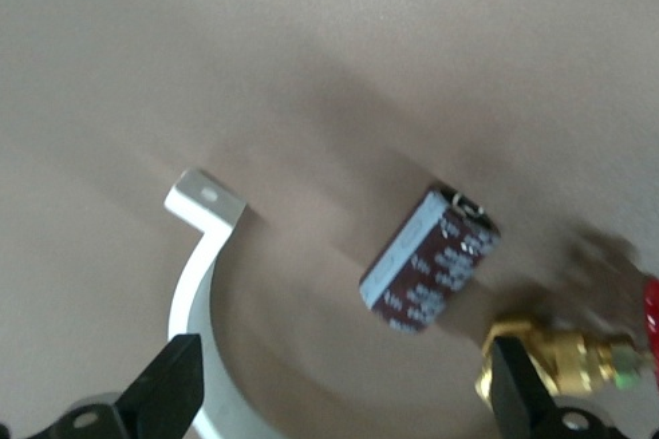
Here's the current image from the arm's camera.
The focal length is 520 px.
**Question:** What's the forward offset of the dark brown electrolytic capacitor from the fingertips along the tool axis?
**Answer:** ~0.8cm.

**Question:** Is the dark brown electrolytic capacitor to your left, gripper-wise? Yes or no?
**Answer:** No.

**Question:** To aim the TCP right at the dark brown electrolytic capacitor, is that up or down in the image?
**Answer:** Up.

